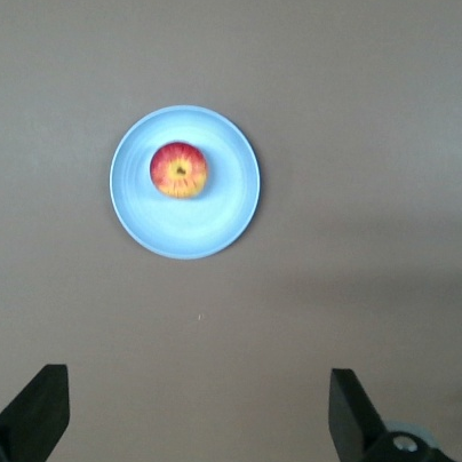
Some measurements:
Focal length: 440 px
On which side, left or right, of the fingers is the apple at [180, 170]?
left
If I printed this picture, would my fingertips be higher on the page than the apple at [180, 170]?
no
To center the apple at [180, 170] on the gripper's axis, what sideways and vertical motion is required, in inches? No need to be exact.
left: 2 inches and up: 4 inches
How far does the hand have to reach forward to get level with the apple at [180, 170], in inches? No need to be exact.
15 inches
